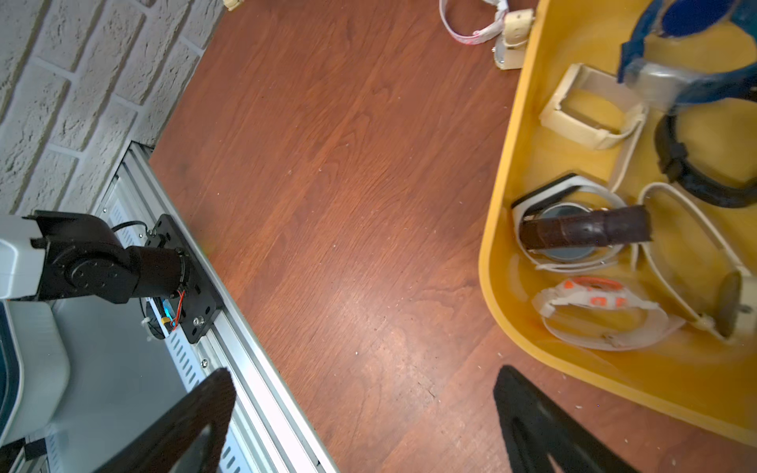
How much do the fingers need to go left or right to get in line with the cream strap at (577, 127)? Reply in plain English. Just about 13.9 centimetres to the right.
Please tell me if, in the camera image, the end effector must shift up or down to be aimed at the cream strap at (577, 127). Reply in plain English. Up.
